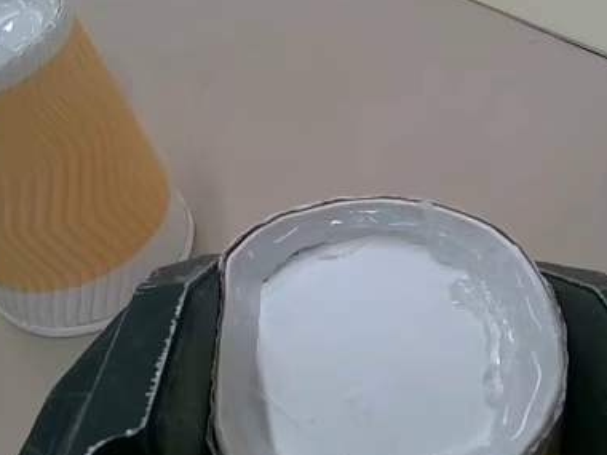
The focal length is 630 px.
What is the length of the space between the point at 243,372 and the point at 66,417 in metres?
0.028

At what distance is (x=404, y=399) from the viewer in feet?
0.267

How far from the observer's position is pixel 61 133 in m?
0.176

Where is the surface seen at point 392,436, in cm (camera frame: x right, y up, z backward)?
(1.1, -2.6, -7.8)

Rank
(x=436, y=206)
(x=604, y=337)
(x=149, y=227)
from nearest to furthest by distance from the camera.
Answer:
(x=604, y=337) < (x=436, y=206) < (x=149, y=227)

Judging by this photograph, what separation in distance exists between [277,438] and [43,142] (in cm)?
12.5

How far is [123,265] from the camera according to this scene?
206 mm

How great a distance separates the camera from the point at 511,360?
0.081 meters

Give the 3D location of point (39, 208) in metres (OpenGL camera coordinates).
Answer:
(-0.074, 0.005, -0.181)

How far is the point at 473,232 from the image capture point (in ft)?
0.314

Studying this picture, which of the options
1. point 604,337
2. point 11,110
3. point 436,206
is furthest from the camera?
point 11,110

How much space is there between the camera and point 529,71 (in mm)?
272

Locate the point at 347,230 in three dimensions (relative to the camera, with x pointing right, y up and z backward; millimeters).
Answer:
(7, -1, -102)

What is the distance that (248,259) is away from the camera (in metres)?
0.098

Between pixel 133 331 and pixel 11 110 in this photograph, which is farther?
pixel 11 110

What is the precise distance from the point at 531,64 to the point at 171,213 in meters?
0.168

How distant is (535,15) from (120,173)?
21.5 centimetres

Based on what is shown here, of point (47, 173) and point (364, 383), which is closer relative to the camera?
point (364, 383)

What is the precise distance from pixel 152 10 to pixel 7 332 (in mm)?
207

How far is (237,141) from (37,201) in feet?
0.333

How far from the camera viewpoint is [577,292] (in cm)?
8.2

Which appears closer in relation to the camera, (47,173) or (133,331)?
(133,331)

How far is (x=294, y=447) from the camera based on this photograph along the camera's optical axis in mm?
79
